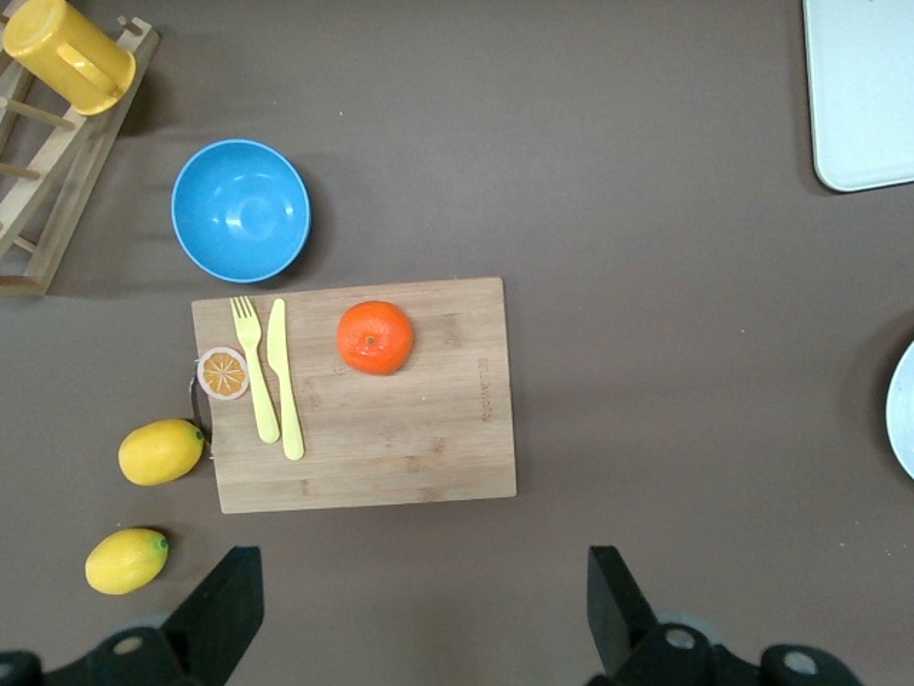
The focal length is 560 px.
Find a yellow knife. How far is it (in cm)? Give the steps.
Location: (277, 346)
Opposite edges: (272, 305), (293, 460)
Apparent span = √((293 - 272)² + (460 - 305)²) = 156 px
Physical span ≈ 16.8 cm
Depth = focal length · physical span / apparent span = 560 · 16.8 / 156 = 60.3 cm
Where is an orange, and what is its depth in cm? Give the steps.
Location: (376, 329)
Opposite edges: (337, 337), (413, 337)
Apparent span = 413 - 337 = 76 px
Physical span ≈ 7.3 cm
Depth = focal length · physical span / apparent span = 560 · 7.3 / 76 = 53.8 cm
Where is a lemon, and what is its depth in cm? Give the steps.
Location: (132, 556)
Opposite edges: (113, 533), (140, 587)
Apparent span = √((140 - 113)² + (587 - 533)²) = 60 px
Physical span ≈ 6.5 cm
Depth = focal length · physical span / apparent span = 560 · 6.5 / 60 = 60.7 cm
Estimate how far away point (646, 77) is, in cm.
55.5
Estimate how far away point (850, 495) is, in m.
0.605
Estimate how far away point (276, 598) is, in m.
0.639
